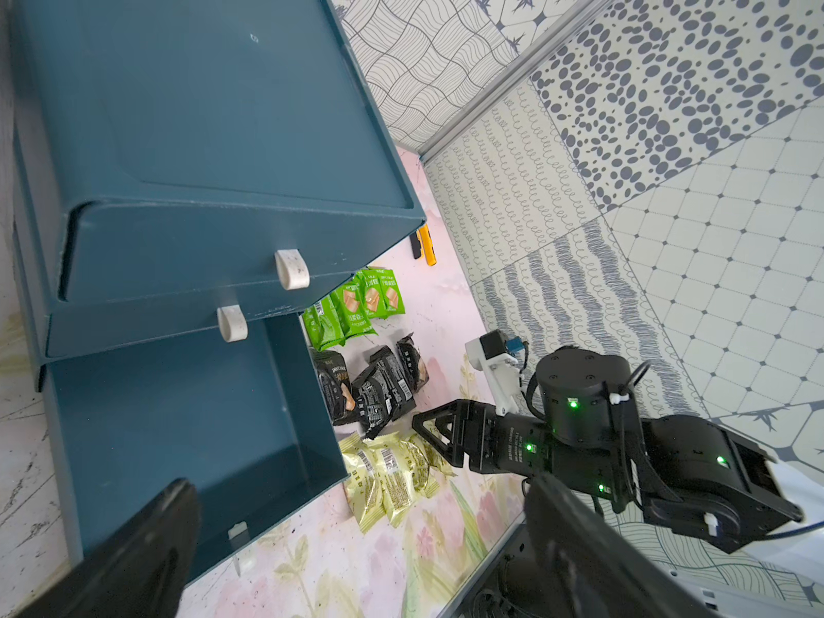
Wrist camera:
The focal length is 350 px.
- left or right from the gripper to the drawer at pixel [193, 406]: Left
- fingers to the drawer at pixel [193, 406] forward along the gripper's pointing direction: 16.5 cm
- the black packet at pixel [416, 372] approach depth from fingertips: 32.5 cm
- L/R of the black packet at pixel [416, 372] w.r.t. gripper: Right
